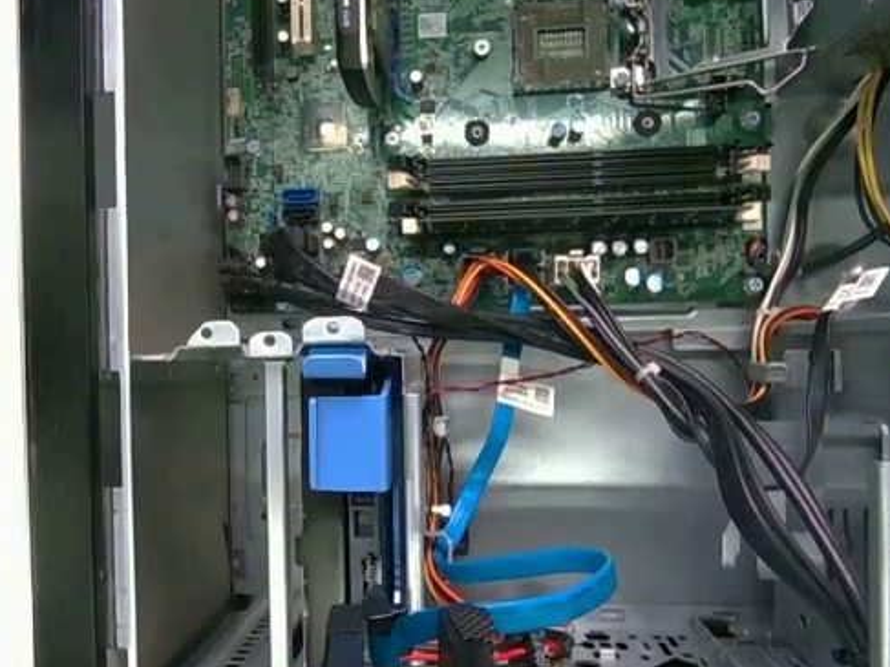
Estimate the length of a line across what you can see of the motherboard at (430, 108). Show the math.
Physical size ≈ 24.7 cm
Opposite edges: (223, 108), (768, 108)
Size in the image = 768 - 223 = 545 px
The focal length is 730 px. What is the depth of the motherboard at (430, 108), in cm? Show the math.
Depth = focal length · physical size / size in the image = 730 · 24.7 / 545 = 33.1 cm
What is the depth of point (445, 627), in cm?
14.9
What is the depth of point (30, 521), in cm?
19.6
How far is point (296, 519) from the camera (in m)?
0.209
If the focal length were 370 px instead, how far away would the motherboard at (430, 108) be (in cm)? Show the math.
Depth = focal length · physical size / size in the image = 370 · 24.7 / 545 = 16.8 cm
